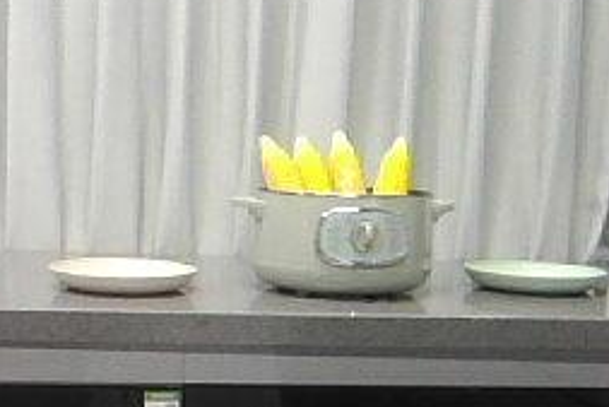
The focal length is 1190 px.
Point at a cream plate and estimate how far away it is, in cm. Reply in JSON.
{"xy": [123, 275], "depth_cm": 162.1}
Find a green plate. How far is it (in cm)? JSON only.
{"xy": [535, 278], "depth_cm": 163.3}
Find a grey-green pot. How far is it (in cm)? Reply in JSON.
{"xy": [340, 246], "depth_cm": 150.3}
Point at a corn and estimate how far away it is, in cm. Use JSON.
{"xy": [335, 164], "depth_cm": 168.7}
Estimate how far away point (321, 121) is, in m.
1.99
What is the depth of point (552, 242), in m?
2.07
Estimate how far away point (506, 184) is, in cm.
206.8
